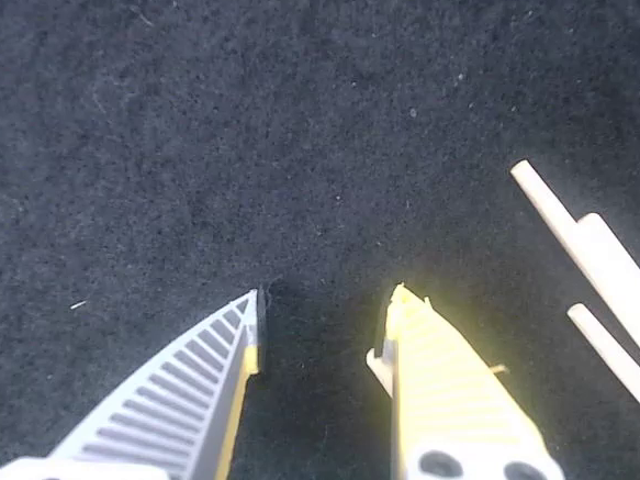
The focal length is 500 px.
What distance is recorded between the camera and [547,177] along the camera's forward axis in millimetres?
127

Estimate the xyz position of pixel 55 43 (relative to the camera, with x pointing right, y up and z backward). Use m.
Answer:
(-0.060, 0.044, -0.112)

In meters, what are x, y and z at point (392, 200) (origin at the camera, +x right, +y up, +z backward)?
(0.018, 0.010, -0.124)

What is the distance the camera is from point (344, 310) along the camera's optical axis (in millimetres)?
126

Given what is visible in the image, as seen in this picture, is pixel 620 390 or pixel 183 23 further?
pixel 620 390

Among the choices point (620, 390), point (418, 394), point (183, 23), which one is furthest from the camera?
point (620, 390)

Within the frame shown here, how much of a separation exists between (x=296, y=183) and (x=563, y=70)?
72 mm

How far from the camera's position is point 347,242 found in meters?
0.124

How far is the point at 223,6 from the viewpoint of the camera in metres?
0.115

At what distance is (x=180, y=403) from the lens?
0.282 feet

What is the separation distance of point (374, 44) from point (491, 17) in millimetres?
29

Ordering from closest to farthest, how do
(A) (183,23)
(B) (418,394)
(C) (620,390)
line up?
1. (B) (418,394)
2. (A) (183,23)
3. (C) (620,390)

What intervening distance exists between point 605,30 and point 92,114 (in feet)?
0.411

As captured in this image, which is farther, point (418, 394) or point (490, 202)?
point (490, 202)

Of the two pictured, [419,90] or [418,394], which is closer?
[418,394]

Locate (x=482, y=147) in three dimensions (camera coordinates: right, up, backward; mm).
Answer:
(40, 23, -124)

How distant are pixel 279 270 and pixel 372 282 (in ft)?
0.078

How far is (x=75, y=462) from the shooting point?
0.068 meters

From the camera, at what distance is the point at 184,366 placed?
95mm

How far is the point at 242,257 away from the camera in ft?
0.399

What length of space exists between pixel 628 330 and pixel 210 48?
12.5 centimetres

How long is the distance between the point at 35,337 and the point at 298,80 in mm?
88

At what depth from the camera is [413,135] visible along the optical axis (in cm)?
12.3
